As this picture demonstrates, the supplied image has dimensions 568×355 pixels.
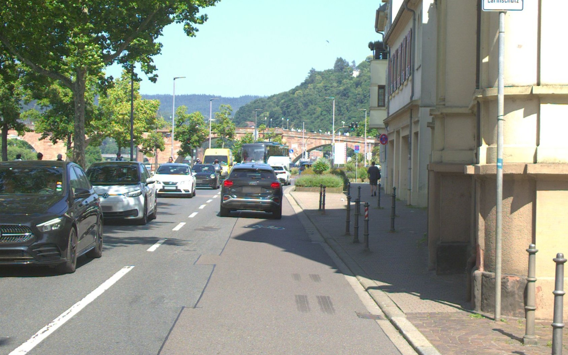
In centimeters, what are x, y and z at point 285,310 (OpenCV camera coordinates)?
(2, 145, 1270)

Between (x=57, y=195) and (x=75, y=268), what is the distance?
1.86 meters

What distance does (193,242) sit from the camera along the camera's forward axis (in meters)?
22.6

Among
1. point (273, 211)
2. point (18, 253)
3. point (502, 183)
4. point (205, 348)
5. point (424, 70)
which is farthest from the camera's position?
point (424, 70)

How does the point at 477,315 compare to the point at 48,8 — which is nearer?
the point at 477,315

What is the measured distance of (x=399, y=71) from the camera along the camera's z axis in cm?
5893

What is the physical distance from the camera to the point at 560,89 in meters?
11.6

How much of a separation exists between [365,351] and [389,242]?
13.5 m

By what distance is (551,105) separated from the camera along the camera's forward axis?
11.7 meters

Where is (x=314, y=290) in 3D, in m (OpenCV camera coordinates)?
(0.40, 1.44, 14.77)

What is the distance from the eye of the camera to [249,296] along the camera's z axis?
13828 millimetres

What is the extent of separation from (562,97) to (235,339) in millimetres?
4145

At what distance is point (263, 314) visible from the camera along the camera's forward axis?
1220 cm

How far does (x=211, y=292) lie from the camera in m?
14.2

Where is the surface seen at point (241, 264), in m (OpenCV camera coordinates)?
(-0.67, 1.35, 18.05)

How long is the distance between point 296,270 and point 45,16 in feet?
65.5

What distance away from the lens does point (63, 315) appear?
11.4 metres

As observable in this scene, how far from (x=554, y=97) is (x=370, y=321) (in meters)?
2.98

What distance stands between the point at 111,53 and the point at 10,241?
29075mm

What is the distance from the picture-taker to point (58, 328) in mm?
10481

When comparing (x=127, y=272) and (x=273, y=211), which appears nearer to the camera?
(x=127, y=272)

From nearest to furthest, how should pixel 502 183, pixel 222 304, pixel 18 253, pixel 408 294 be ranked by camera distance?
pixel 502 183, pixel 222 304, pixel 408 294, pixel 18 253

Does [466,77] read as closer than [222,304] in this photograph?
No
